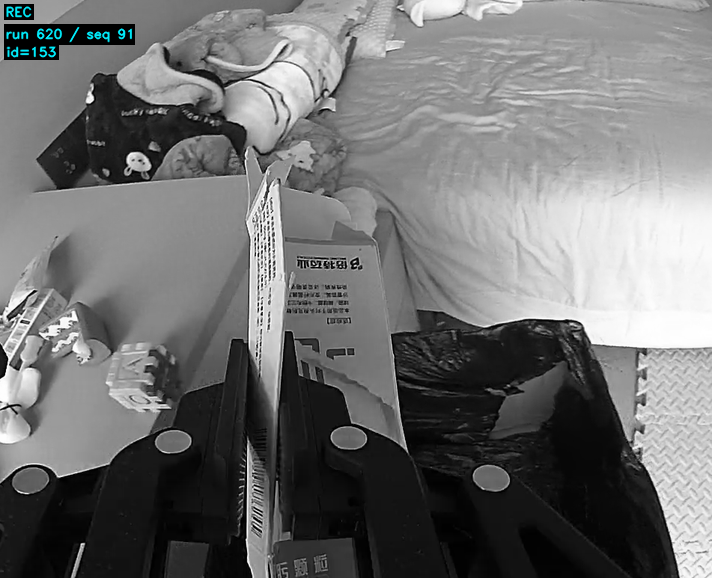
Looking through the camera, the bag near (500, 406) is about 45.6 centimetres away.
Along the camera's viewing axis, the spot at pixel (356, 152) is 88.6 centimetres out.
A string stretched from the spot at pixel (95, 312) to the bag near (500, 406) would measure 41.8 centimetres.
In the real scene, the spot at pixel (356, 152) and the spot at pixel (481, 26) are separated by 65.4 centimetres, point to point.
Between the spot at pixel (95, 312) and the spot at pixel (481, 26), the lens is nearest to the spot at pixel (95, 312).
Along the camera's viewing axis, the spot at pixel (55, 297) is 39.7 centimetres out.
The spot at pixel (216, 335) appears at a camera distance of 37.1 centimetres.
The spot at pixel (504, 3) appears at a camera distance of 116.8 centimetres.
